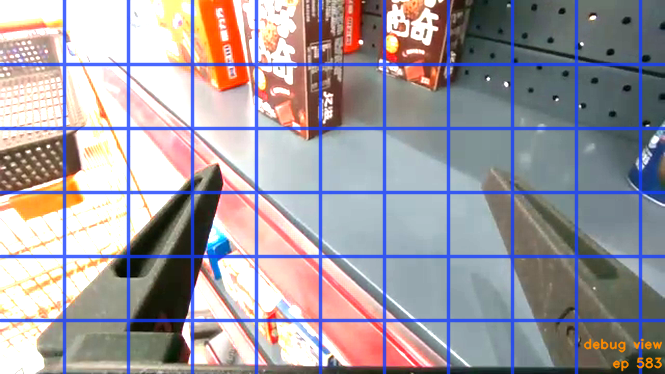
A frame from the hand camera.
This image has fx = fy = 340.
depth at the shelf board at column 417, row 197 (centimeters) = 26.3
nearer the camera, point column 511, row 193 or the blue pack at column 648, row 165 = point column 511, row 193
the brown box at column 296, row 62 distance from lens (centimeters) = 28.3
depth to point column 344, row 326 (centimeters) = 21.9
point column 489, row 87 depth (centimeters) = 39.3
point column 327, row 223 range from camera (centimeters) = 24.1
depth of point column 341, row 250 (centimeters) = 22.3
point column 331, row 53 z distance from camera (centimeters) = 29.3
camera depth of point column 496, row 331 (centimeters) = 18.7
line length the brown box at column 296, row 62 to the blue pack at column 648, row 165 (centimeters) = 28.7
